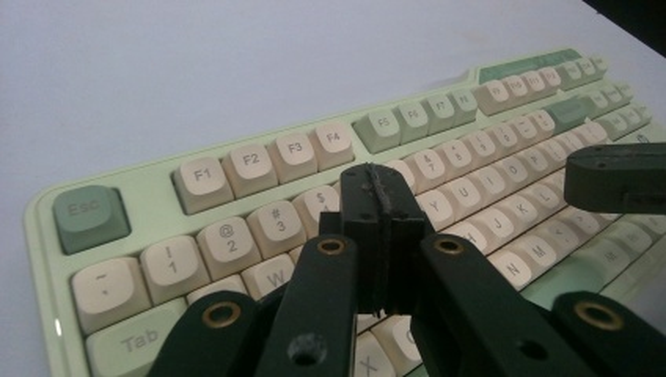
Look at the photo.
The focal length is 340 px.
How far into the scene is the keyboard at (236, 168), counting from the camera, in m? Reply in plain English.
That's 0.128 m.
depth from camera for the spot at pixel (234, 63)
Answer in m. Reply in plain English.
Close to 0.222 m.
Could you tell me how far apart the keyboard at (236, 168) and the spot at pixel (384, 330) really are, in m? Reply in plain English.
Roughly 0.078 m.
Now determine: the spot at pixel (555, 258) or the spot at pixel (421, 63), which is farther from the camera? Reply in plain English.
the spot at pixel (421, 63)
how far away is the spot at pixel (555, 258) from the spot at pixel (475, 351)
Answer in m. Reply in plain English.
approx 0.124 m
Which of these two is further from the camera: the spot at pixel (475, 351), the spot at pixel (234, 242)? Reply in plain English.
The spot at pixel (234, 242) sits farther back.
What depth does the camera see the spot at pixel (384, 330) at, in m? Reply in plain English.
I'd estimate 0.115 m.
